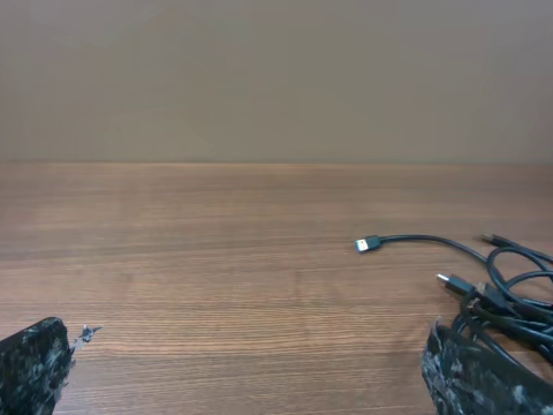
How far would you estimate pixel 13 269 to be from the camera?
0.358 meters

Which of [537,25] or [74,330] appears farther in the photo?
[537,25]

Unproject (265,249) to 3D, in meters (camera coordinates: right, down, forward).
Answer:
(-0.013, 0.047, 0.419)

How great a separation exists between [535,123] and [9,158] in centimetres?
87.8

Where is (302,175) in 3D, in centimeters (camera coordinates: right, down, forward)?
(4.0, -5.0, 59.5)

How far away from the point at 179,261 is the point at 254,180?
0.714 ft

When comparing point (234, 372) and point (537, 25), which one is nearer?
point (234, 372)

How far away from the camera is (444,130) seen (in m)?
0.647

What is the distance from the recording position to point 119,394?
0.839ft

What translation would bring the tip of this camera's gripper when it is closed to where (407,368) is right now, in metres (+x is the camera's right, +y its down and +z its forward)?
(0.109, 0.092, 0.203)

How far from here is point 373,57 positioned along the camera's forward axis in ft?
1.873

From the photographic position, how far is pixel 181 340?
0.987ft

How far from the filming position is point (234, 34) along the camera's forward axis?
0.530 meters

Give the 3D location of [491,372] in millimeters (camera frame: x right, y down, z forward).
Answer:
(41, 32, 74)

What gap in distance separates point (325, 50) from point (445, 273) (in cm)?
35.5

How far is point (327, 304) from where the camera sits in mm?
351

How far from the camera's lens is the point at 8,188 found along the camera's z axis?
0.499 m

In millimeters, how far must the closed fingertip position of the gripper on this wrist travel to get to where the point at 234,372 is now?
208

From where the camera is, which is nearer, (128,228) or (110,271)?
(110,271)

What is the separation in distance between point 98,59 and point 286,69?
275mm

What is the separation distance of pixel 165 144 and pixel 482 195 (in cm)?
49.6

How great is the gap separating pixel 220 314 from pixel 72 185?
1.096ft

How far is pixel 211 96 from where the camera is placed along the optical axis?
0.569 metres

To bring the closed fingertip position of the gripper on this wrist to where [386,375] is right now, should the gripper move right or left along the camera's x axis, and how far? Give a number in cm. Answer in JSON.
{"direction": "right", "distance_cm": 9.1}

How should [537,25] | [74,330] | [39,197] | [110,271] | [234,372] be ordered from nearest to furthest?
[234,372], [74,330], [110,271], [39,197], [537,25]

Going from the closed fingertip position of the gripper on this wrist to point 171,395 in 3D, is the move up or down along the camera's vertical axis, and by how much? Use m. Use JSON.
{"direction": "down", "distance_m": 0.100}

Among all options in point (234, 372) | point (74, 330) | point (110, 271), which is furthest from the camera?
point (110, 271)
